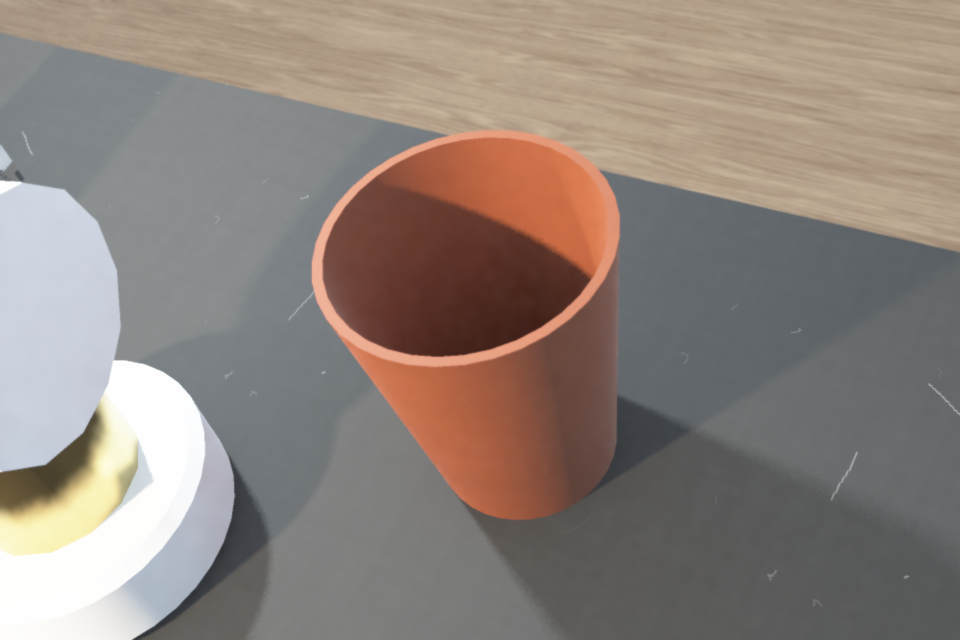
What's the camera's distance to the cup at pixel (480, 284) (inches)?
15.5
Please report the distance between the lens and the point at (37, 580). (in inches)
14.6
Compare the point at (404, 430) with the point at (915, 623): which one is closer to the camera?
point at (915, 623)
Tell me the distance from the viewpoint to the point at (413, 359). (in inches)
12.1
How far away from the viewer does the point at (228, 433) sit (inches)?
17.2
How far off is the point at (81, 519) from whoever took this picture (inches)?
14.6
Distance of the point at (597, 465) from the lens (inches)?
15.0
